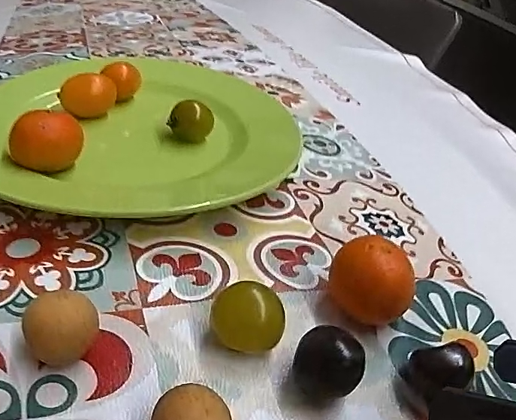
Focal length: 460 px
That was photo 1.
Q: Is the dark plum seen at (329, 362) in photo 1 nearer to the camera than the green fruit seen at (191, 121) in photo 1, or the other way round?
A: The dark plum
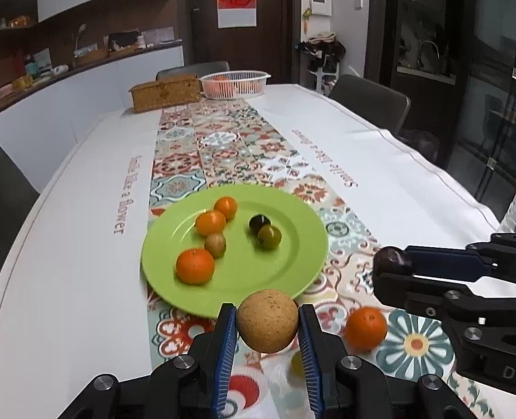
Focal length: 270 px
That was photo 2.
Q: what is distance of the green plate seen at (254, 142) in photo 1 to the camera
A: About 28.9 centimetres
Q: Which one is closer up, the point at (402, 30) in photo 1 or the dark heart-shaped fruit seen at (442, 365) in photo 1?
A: The dark heart-shaped fruit seen at (442, 365) in photo 1
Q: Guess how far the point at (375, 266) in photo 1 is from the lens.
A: About 18.9 centimetres
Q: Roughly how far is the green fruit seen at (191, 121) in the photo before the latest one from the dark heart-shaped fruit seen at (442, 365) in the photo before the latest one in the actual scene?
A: About 19.4 centimetres
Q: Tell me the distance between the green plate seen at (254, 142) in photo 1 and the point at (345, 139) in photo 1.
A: About 10.2 centimetres
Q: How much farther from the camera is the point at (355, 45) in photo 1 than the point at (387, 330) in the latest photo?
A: 46.7 centimetres
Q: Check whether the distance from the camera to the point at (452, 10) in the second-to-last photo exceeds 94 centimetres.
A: Nope
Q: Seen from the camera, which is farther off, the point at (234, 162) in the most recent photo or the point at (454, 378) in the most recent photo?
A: The point at (234, 162) in the most recent photo
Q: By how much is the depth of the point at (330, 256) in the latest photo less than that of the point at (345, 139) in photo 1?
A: 5.0 centimetres
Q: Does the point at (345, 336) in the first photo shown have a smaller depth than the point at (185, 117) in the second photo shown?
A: Yep
